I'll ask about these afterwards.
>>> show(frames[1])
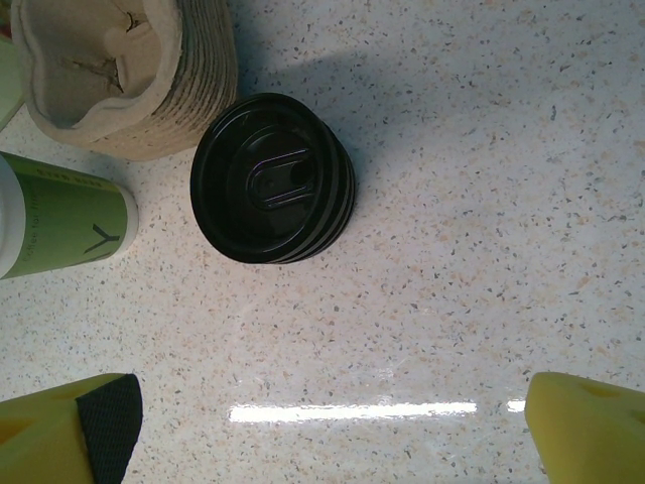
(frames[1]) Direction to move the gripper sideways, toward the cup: left.
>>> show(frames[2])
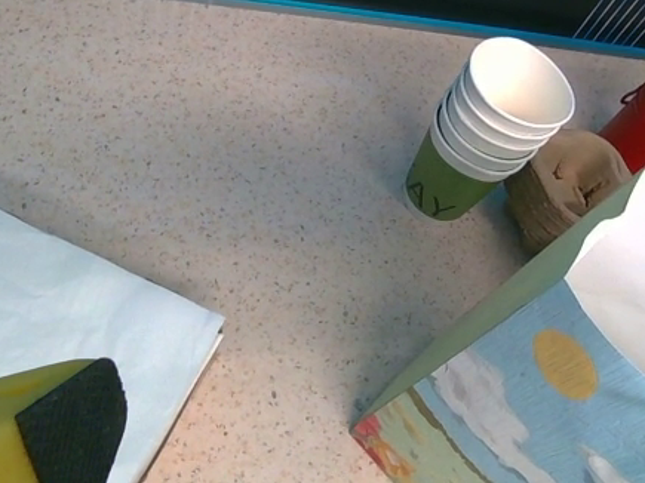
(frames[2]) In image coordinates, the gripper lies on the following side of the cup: left.
